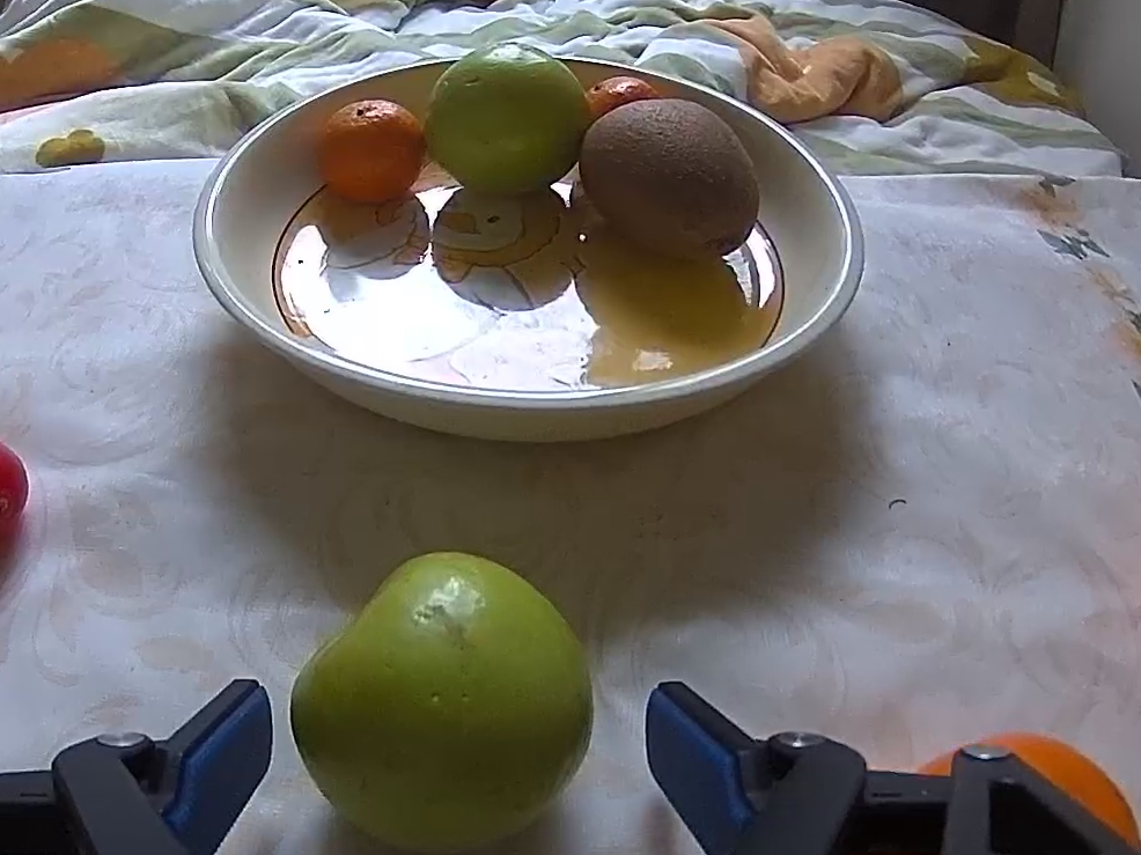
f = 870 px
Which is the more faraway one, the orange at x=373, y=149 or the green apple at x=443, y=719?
orange
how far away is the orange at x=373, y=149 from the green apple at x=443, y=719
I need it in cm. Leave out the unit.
20.8
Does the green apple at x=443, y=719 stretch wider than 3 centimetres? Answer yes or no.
Yes.
